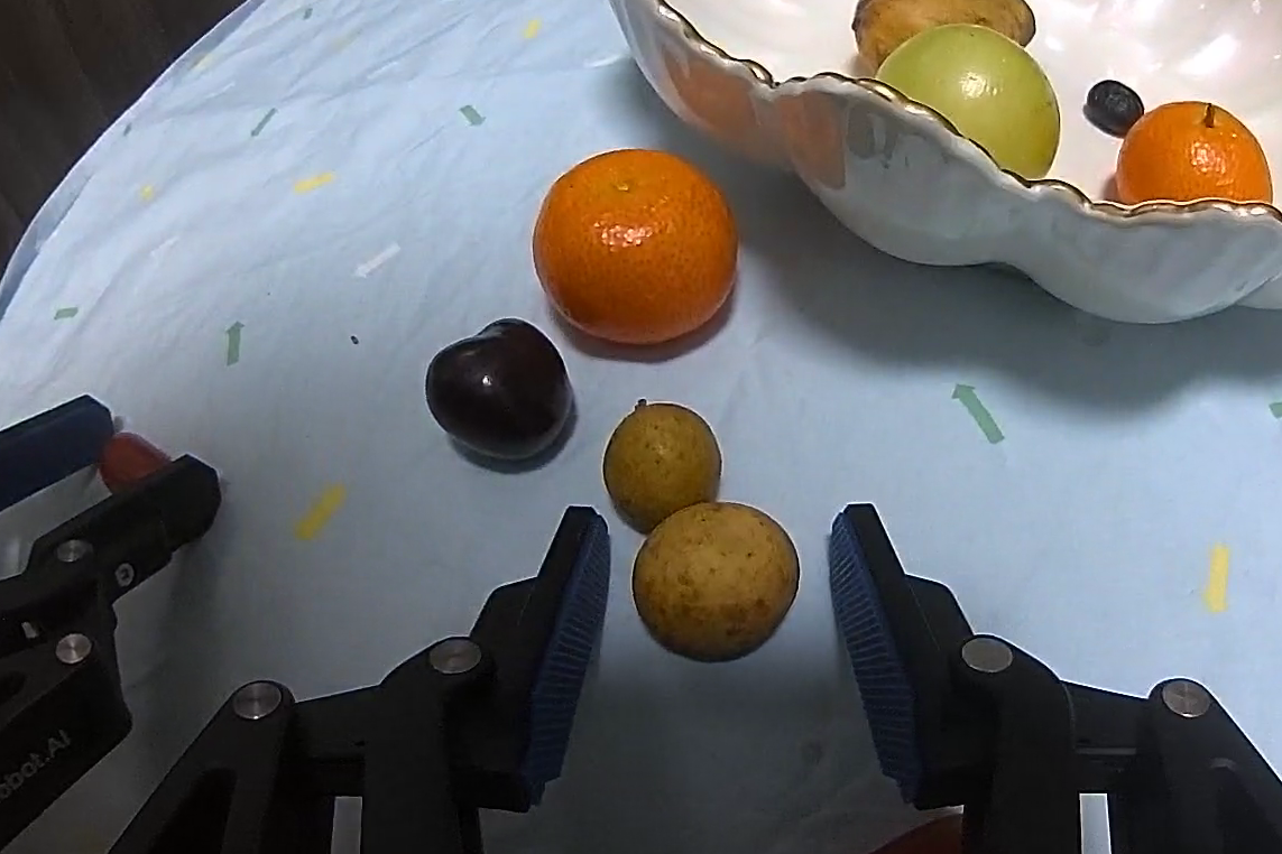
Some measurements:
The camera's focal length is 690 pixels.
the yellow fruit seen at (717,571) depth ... 0.102 m
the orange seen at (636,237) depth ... 0.137 m
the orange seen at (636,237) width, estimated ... 0.044 m
